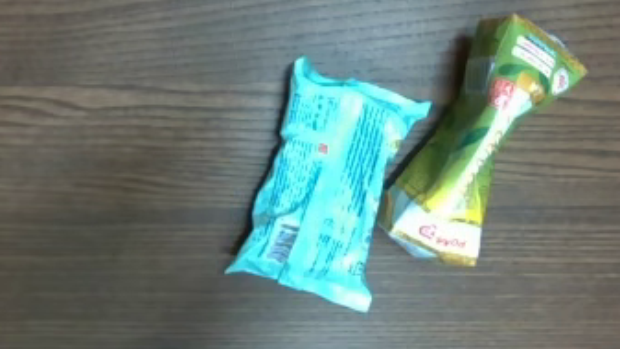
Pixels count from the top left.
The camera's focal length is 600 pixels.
### When you look at this picture and think about how far things are from the camera, which would you say is nearer, pixel [286, 85] or pixel [506, 39]? Answer in a sentence.
Pixel [506, 39] is in front.

### Pixel [13, 11] is how far from pixel [506, 39]? Answer in a sentence.
They're about 27.0 cm apart.

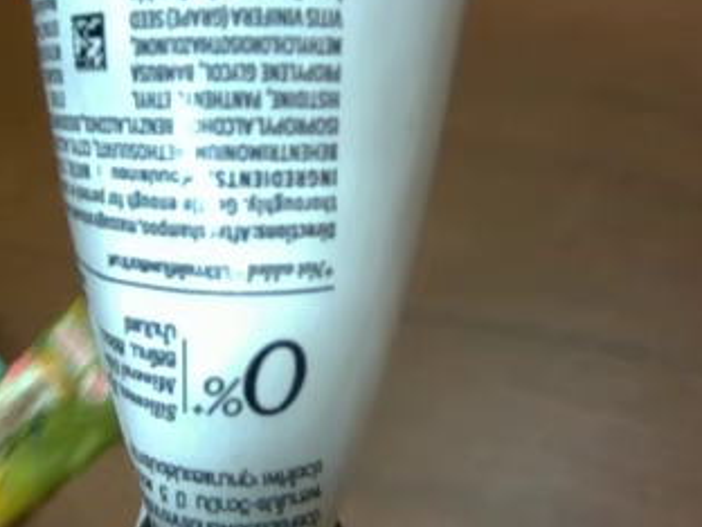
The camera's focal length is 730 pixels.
### Pixel [201, 343] is how far from pixel [73, 485]? Answer in a sentence.
They're about 34.9 cm apart.

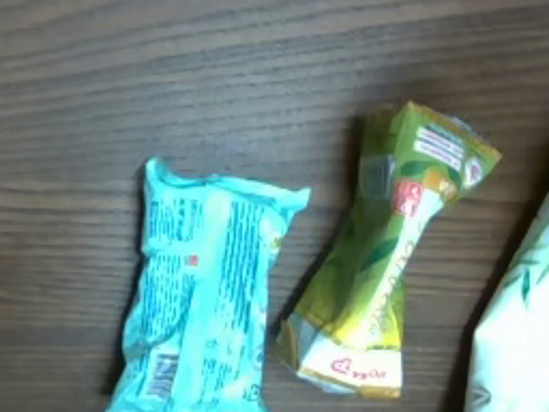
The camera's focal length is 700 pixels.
### Pixel [39, 393] is how far from pixel [18, 99]? Answer in a sentence.
They're about 14.7 cm apart.

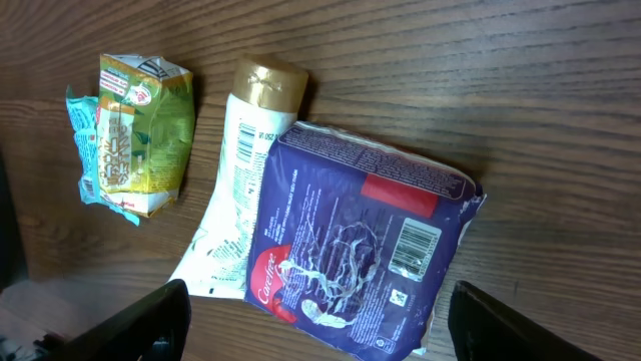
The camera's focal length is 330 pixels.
### Pixel [179, 48] is how far from pixel [407, 307]? Answer in a sentence.
They're about 26.8 cm apart.

